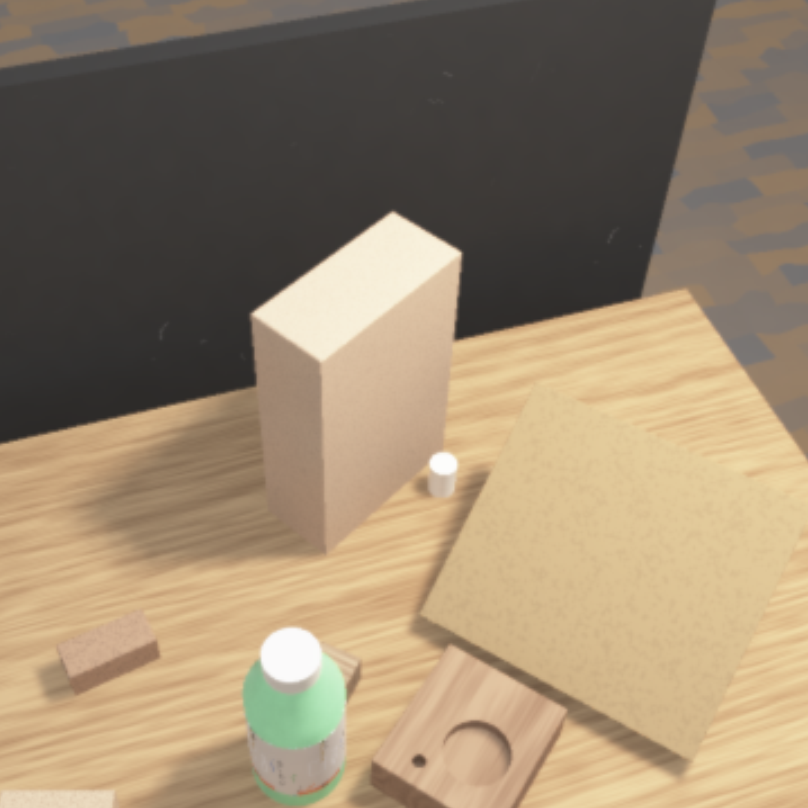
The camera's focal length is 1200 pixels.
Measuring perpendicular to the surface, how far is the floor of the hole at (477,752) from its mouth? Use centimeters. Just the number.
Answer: 0.9
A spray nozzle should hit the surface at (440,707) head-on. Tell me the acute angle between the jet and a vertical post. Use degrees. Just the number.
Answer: 0
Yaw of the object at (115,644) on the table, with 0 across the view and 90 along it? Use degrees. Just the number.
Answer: 30
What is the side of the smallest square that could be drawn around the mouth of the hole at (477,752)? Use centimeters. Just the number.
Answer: 3.9
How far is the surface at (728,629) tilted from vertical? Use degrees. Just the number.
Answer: 58
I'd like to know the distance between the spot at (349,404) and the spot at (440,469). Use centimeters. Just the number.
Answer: 12.6
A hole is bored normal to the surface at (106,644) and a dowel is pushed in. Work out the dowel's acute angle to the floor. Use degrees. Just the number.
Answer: 89
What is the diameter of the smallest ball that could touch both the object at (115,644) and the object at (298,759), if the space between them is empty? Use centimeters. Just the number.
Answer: 8.2
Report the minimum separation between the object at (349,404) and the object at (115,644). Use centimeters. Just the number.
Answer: 11.4
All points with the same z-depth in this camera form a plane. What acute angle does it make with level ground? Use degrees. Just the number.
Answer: 41
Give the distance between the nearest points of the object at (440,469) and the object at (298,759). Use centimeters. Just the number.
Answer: 18.1
